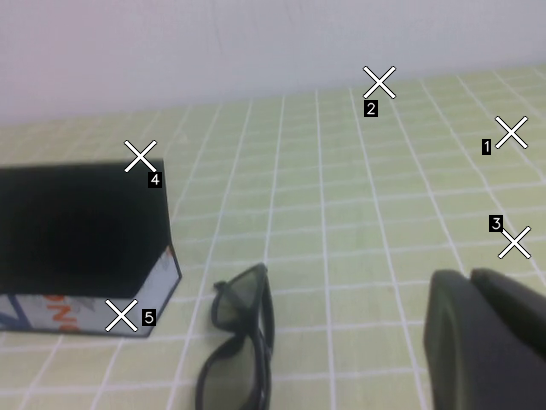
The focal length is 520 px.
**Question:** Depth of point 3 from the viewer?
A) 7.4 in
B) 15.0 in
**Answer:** B

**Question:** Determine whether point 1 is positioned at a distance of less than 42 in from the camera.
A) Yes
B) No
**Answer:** A

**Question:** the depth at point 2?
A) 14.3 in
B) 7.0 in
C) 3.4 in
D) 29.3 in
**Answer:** D

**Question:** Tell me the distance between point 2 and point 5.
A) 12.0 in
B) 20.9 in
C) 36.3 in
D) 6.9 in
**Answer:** B

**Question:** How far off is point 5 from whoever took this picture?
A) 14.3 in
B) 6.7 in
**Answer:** A

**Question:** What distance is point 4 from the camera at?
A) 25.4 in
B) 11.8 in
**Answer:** A

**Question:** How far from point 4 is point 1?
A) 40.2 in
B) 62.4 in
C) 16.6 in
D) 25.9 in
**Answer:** C

